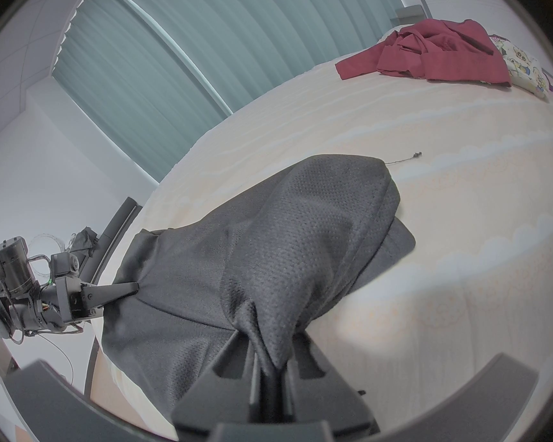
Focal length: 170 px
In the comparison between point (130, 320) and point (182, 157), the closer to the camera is point (130, 320).
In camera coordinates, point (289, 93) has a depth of 0.517 meters.
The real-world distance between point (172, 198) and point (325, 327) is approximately 0.466 meters.
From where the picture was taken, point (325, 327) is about 0.072 meters away.
